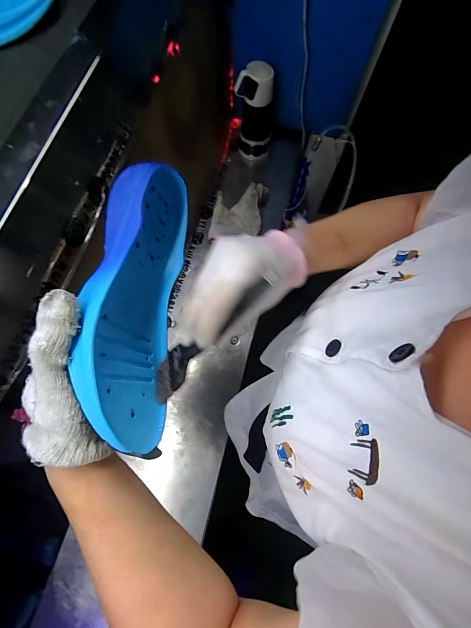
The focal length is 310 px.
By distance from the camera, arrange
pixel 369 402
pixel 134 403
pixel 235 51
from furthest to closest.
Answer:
1. pixel 235 51
2. pixel 134 403
3. pixel 369 402

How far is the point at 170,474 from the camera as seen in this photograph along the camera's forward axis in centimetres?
56.9

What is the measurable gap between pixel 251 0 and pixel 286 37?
0.172 m

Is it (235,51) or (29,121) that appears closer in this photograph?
(29,121)

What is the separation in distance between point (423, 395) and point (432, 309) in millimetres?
72

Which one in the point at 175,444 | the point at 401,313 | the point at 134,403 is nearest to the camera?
the point at 401,313

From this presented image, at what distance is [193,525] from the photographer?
1.781 feet

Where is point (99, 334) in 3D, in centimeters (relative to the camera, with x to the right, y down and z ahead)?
(-10.8, 1.6, 24.4)

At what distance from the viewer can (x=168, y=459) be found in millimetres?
579

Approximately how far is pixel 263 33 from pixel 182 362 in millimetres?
864

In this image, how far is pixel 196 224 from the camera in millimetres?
741

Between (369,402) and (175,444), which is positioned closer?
(369,402)

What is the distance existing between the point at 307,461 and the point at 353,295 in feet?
0.490

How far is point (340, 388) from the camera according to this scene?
0.776 feet

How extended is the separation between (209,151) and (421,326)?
0.768 meters

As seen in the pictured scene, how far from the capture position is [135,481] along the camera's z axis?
0.876 feet

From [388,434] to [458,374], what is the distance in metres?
0.055

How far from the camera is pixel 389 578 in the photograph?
160 millimetres

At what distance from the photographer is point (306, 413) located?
0.824 feet

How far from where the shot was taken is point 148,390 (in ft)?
0.927

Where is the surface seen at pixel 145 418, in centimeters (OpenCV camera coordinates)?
(-7.8, 9.0, 26.7)

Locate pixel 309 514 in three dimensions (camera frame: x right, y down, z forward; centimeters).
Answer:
(5.9, 15.9, 24.4)

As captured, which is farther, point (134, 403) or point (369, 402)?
point (134, 403)
